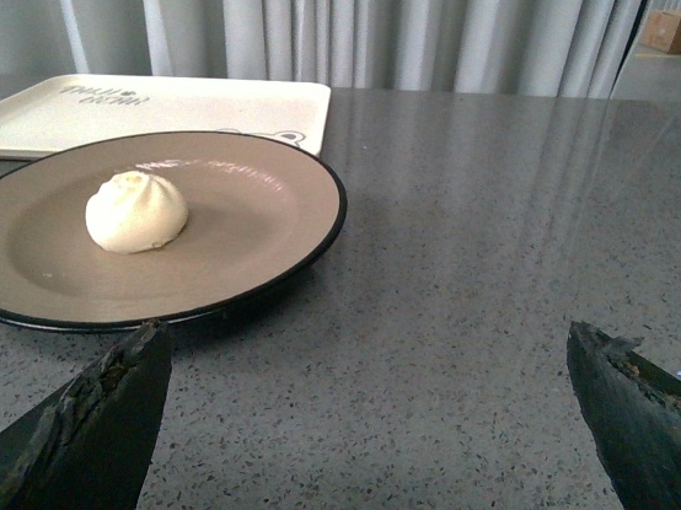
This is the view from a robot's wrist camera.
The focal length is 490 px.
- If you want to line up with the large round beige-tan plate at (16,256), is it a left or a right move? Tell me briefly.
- Pretty sure it's left.
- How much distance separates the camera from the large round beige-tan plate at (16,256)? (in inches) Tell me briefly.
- It's about 10.2 in away.
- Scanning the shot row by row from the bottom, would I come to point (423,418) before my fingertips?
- Yes.
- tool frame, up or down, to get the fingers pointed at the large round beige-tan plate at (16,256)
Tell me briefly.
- You'd move down.
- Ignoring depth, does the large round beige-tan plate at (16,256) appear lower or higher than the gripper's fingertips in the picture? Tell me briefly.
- The large round beige-tan plate at (16,256) is higher in the picture.
